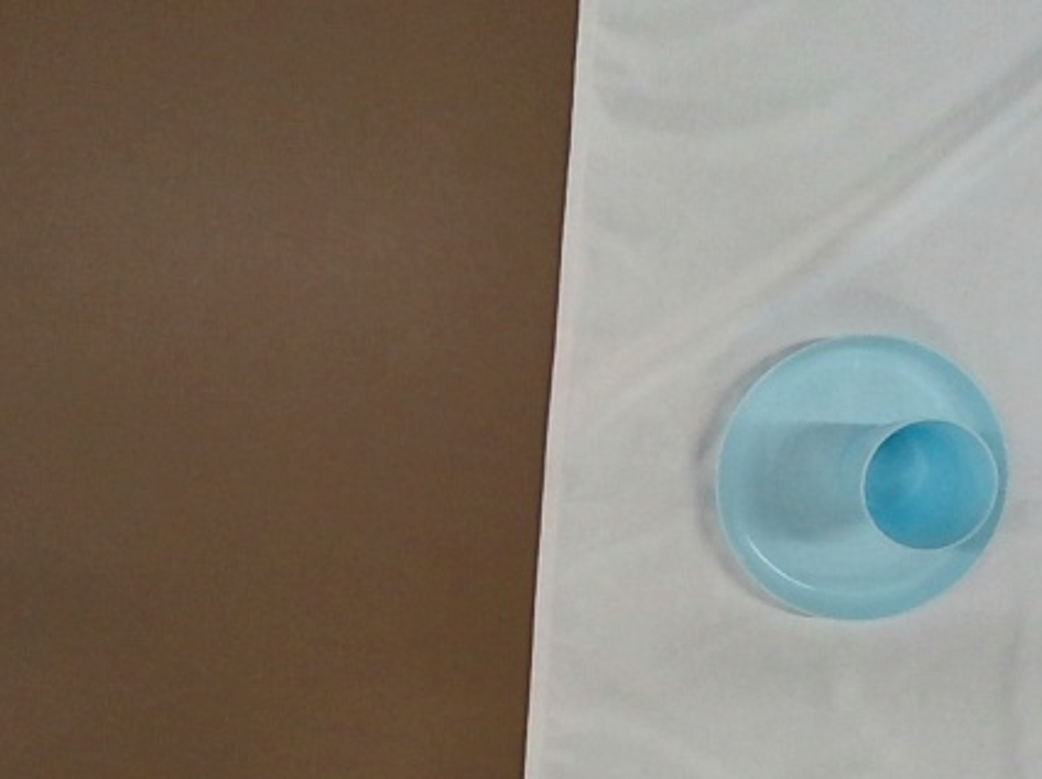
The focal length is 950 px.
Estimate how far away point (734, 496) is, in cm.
61.8
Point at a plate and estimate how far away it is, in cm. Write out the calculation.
Location: (854, 378)
Opposite edges: (861, 336), (861, 618)
Apparent size = 618 - 336 = 282 px
True size ≈ 18.3 cm
Depth = focal length * true size / apparent size = 950 * 18.3 / 282 = 61.6 cm
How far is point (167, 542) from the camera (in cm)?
65.0
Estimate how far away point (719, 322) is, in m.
0.607
